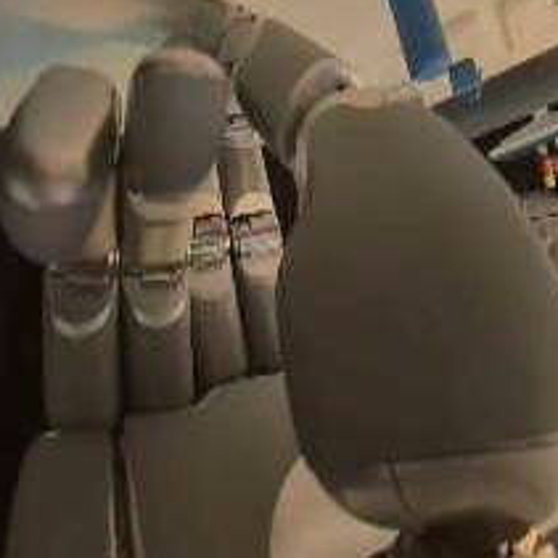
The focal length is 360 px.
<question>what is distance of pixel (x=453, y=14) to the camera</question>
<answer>16.0 cm</answer>
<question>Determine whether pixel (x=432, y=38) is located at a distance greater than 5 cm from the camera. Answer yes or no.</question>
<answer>yes</answer>
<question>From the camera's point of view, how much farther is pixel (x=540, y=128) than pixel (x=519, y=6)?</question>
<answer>109.0 cm</answer>
